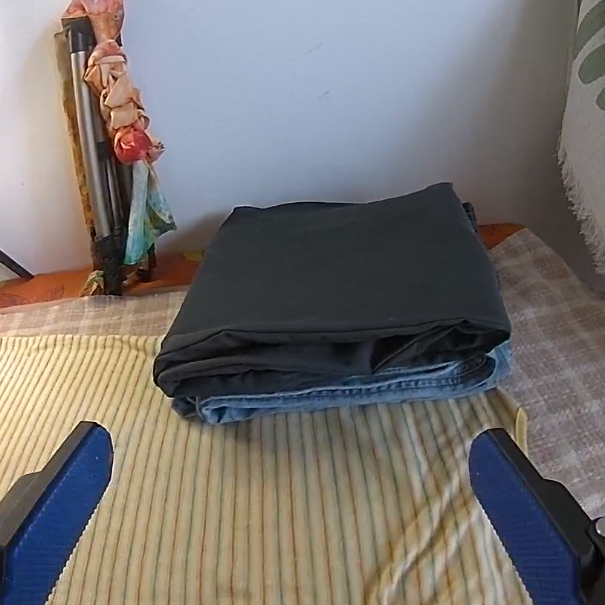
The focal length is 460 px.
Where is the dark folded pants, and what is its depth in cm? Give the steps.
Position in the image: (337, 286)
Endpoints: (172, 323), (499, 284)
Span in pixels = √((499 − 172)² + (323 − 284)²) = 329 px
Real span ≈ 22.3 cm
Distance from the camera = focal length × real span / span in pixels = 460 × 22.3 / 329 = 31.2 cm
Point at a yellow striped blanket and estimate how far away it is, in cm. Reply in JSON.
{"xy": [209, 576], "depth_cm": 22.5}
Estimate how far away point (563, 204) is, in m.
0.56
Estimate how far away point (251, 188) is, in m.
0.52
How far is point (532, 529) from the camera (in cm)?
7.3
